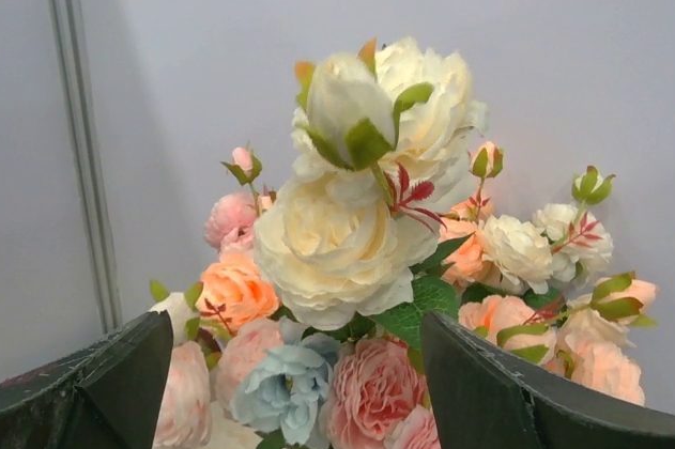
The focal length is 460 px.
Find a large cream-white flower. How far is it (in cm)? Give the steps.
Position in the image: (337, 249)
Edge pixels: (258, 218), (412, 297)
Size in pixels = sqrt((412 - 258)^2 + (297 - 218)^2) = 173 px
True size ≈ 6.9 cm
Depth = focal length * true size / size in pixels = 460 * 6.9 / 173 = 18.3 cm
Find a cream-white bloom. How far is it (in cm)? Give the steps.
Position in the image: (514, 243)
Edge pixels: (479, 237), (551, 264)
Size in pixels = sqrt((551 - 479)^2 + (264 - 237)^2) = 77 px
True size ≈ 5.8 cm
Depth = focal length * true size / size in pixels = 460 * 5.8 / 77 = 34.6 cm
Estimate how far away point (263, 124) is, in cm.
57.4
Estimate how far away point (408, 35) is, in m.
0.442
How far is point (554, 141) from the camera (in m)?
0.399
